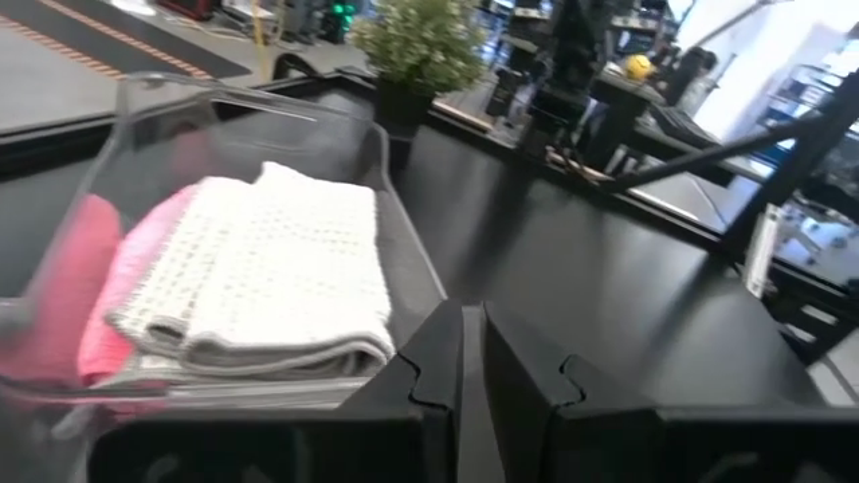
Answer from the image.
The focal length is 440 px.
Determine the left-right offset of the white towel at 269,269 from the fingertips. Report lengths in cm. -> 9.6 cm left
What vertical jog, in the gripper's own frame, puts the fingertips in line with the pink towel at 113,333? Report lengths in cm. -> 4.3 cm down
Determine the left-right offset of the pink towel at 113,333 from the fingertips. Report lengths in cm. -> 14.8 cm left
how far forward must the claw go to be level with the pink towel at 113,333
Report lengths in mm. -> 64 mm
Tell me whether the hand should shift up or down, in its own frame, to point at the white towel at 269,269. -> down
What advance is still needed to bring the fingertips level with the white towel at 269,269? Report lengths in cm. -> 11.2 cm
